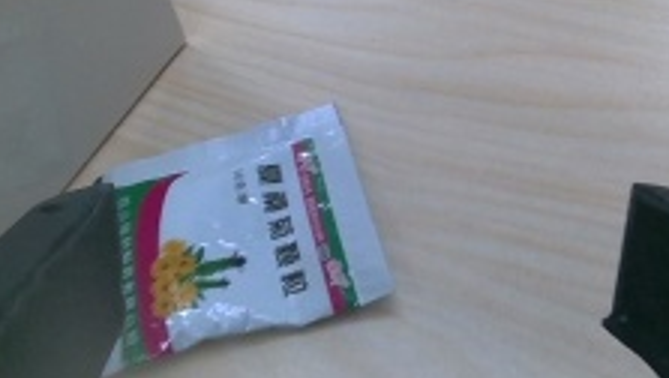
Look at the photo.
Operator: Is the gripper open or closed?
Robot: The gripper is open.
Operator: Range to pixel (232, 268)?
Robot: Pixel (232, 268) is at a depth of 18.6 cm.
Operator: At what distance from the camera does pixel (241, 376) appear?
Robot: The estimated depth of pixel (241, 376) from the camera is 17.5 cm.
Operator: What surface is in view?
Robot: Light wood-grain surface
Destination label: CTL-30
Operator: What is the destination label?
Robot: The destination label is CTL-30.
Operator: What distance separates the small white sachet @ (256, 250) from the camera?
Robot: The distance from the camera to the small white sachet @ (256, 250) is 18.9 cm.
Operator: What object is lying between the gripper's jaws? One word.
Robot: Sachet
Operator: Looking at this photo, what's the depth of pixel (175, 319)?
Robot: The estimated depth of pixel (175, 319) from the camera is 17.9 cm.
